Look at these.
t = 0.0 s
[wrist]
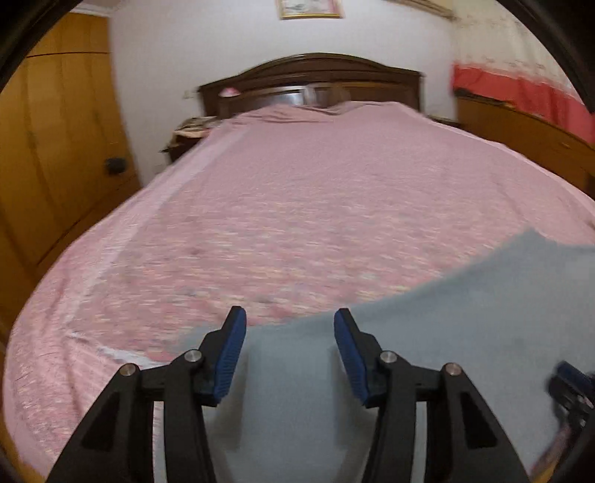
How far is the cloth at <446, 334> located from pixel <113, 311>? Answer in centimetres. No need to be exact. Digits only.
30

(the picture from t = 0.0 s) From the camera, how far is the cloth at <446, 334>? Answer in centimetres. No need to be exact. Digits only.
12

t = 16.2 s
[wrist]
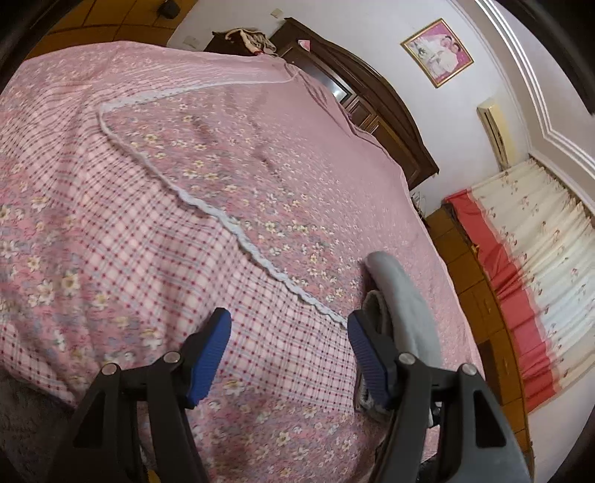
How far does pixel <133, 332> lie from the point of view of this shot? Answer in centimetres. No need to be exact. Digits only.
10

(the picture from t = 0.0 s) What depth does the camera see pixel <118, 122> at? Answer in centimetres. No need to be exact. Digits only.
165

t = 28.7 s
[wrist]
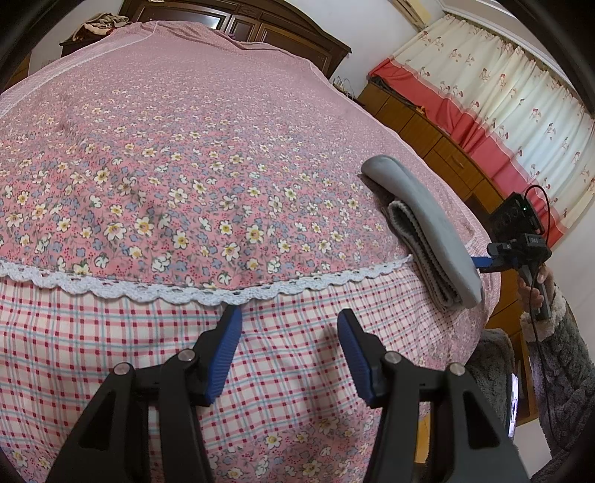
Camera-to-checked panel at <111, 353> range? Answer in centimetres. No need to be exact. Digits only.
8

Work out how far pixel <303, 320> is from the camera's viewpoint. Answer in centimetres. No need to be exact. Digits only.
14

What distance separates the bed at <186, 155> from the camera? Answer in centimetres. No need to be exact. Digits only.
18

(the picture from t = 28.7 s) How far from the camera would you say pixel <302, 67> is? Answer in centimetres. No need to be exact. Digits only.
129

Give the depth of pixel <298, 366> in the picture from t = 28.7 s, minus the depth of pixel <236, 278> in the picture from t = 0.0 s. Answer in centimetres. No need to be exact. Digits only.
-7

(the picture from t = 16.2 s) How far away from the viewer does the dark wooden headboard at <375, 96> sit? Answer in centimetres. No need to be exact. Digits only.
175

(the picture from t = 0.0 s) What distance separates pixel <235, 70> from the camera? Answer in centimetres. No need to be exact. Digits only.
164

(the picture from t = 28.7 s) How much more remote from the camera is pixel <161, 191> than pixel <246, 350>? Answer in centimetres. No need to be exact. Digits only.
3

